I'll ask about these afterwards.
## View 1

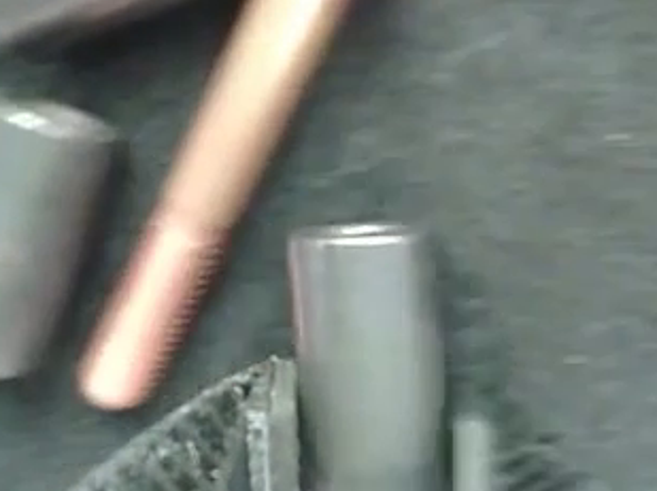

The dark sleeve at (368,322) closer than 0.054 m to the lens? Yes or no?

no

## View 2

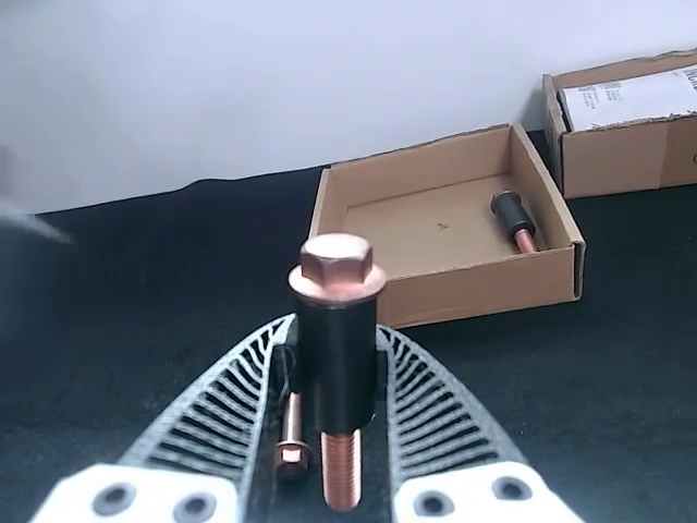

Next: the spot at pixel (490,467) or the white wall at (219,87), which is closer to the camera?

The nearer one is the spot at pixel (490,467).

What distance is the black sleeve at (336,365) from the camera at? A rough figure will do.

Close to 0.12 m.

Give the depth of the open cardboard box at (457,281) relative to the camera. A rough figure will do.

It's about 0.27 m away.

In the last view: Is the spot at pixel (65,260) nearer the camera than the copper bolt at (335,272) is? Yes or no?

no

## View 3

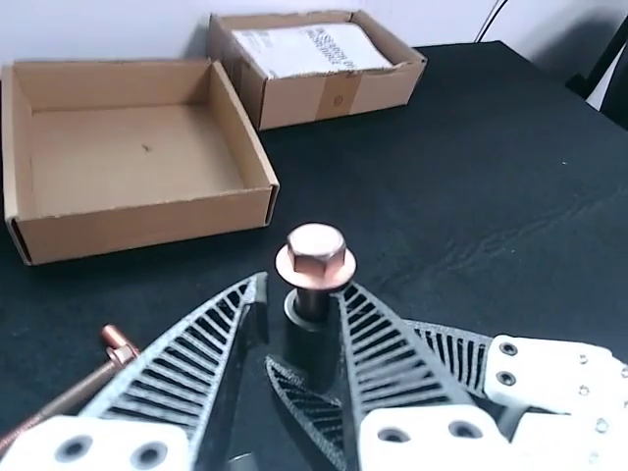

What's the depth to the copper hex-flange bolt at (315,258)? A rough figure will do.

I'd say 0.11 m.

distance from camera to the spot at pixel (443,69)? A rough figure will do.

About 0.64 m.

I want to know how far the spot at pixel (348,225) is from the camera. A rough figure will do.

The camera is 0.41 m from the spot at pixel (348,225).

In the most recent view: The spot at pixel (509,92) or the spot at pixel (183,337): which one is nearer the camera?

The spot at pixel (183,337) is nearer the lens.

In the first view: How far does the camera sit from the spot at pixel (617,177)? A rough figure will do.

0.12 m.

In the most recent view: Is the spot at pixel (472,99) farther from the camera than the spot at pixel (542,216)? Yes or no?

yes

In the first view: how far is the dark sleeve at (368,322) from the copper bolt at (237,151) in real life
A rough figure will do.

roughly 0.03 m

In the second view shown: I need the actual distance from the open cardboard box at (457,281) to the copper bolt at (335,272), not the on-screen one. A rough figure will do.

Estimated: 0.17 m.

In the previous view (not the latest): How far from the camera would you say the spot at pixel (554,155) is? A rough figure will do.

That's 0.36 m.

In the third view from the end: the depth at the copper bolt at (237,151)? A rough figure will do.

Somewhere near 0.13 m.

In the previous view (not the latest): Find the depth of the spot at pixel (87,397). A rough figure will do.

I'd estimate 0.33 m.

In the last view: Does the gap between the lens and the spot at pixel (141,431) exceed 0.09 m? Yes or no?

no

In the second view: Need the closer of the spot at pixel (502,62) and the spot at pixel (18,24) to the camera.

The spot at pixel (502,62), it seems.

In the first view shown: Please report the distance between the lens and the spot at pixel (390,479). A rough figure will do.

I'd say 0.12 m.

